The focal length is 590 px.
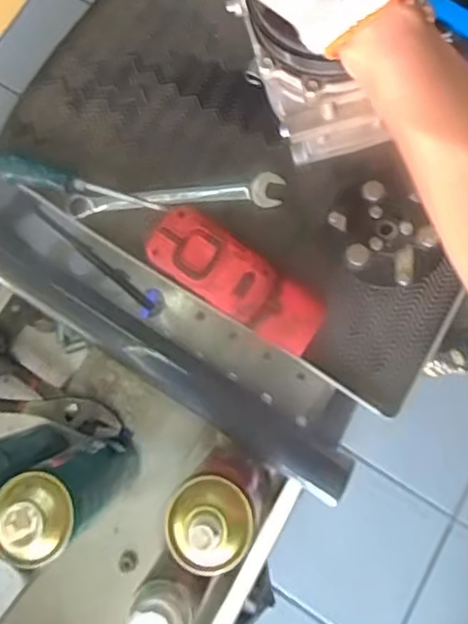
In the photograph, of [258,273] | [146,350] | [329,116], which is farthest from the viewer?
[146,350]

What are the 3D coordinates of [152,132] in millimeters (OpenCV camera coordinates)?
(-77, -174, 549)

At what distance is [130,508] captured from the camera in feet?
2.14

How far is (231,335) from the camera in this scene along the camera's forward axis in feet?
2.02

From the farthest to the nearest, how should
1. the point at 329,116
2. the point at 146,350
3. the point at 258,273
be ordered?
the point at 146,350, the point at 258,273, the point at 329,116

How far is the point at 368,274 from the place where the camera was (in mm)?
490

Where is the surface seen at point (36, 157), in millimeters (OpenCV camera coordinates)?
(-181, -145, 541)

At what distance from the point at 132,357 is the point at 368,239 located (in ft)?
0.79

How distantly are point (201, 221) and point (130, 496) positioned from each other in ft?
0.95

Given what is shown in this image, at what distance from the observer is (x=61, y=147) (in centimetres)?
54.4

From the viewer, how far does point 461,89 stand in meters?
0.26

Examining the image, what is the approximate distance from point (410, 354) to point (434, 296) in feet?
0.17

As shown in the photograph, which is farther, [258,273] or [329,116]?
[258,273]

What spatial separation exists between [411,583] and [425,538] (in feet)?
0.28

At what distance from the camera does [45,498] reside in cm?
49.2

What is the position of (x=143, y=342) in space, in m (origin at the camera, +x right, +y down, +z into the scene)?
(-0.083, 0.022, 0.589)

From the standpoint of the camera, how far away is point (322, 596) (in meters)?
1.30

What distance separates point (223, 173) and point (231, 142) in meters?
0.03

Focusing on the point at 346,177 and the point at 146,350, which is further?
the point at 146,350

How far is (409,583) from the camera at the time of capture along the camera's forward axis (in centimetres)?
129.6

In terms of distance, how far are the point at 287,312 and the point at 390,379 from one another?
0.334 ft

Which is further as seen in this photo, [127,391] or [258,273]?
[127,391]

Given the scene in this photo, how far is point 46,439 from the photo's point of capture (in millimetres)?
610
